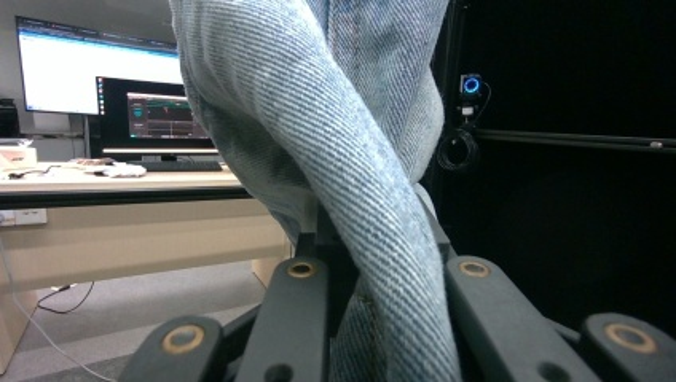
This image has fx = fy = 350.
How far apart, point to point, are the fabric at (335, 144) and pixel (506, 48)? No need to be exact. Reply in plain English. Answer missing if you can't see it.
Answer:
I get 1.5 meters.
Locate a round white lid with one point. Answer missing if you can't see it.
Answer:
missing
Find the depth of pixel (50, 265). No need to be exact. Reply in plain English.
Answer:
I'd estimate 1.3 meters.
